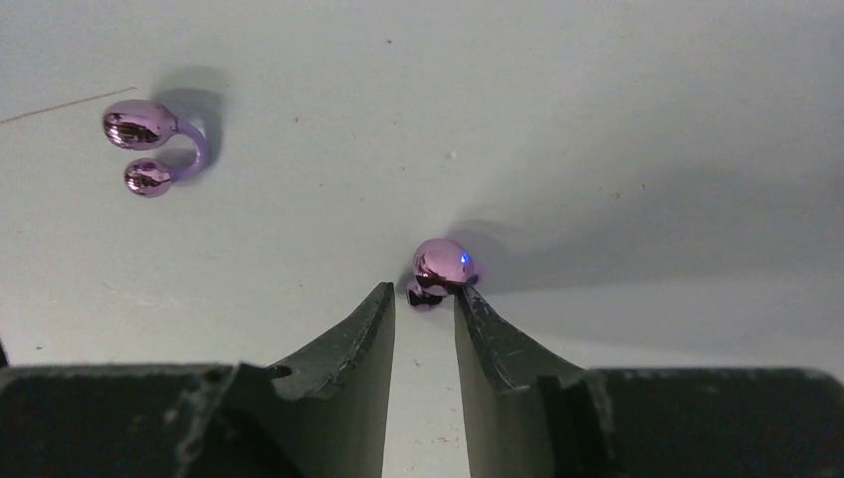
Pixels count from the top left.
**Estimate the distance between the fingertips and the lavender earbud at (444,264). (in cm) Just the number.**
1.4

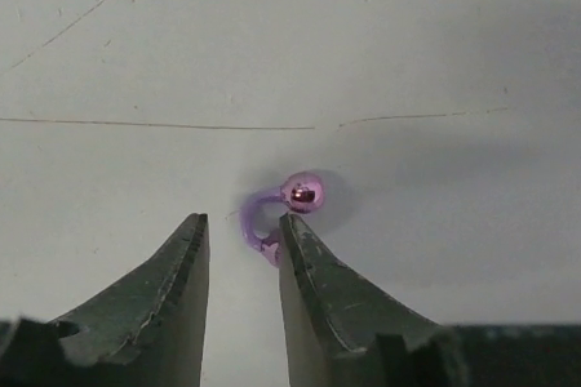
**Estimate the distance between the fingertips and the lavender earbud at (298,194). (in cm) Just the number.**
3.1

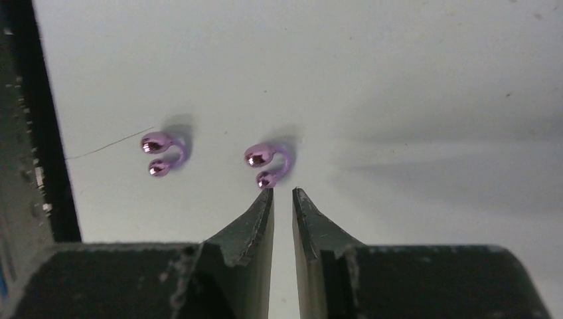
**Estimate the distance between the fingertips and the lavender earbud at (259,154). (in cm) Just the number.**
3.5

